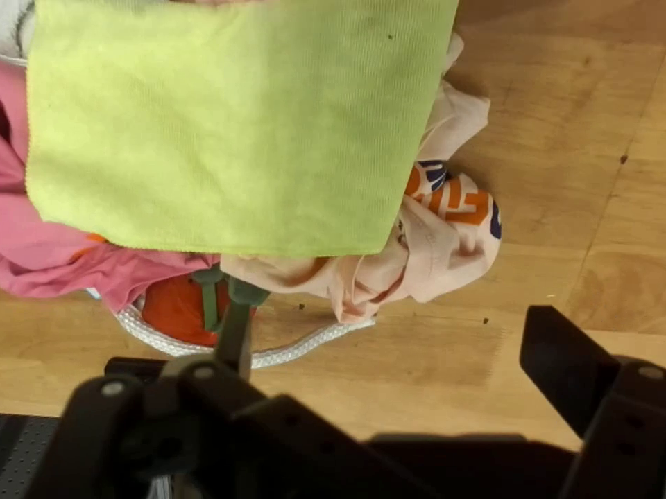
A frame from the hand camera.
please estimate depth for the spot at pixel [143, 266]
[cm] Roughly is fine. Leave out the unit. 35
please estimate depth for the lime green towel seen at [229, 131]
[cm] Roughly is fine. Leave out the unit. 30
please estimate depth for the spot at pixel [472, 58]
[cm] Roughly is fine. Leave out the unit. 35
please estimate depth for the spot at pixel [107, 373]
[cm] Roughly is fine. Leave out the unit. 46
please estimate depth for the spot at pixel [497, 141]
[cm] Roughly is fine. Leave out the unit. 38
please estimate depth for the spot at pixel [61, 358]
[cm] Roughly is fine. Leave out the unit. 46
